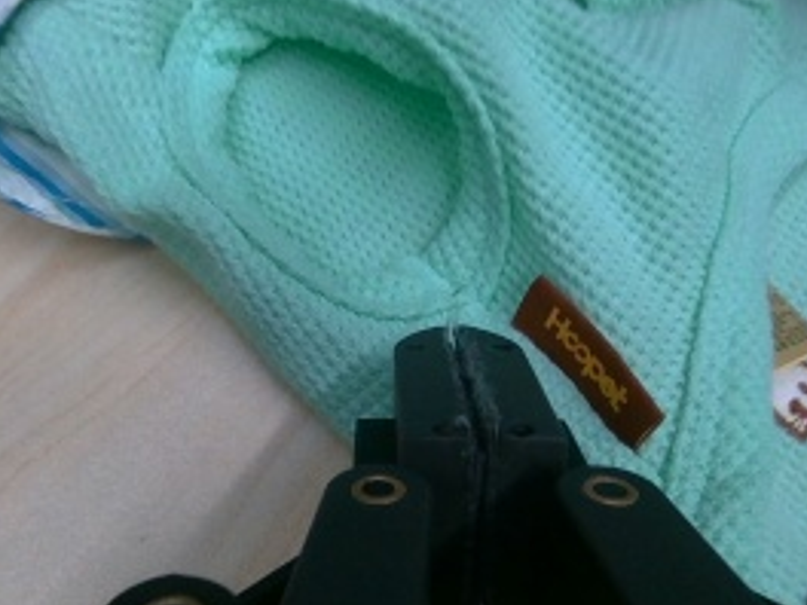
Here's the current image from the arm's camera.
In the real world, the longest dimension of the brown woven label @ (548, 319) is about 1.0 inches.
In the depth comparison of the mint green cloth and the brown woven label @ (548, 319), the closer one is the brown woven label.
The brown woven label @ (548, 319) lies at a distance from the mint green cloth @ (383, 145) of about 1.9 inches.
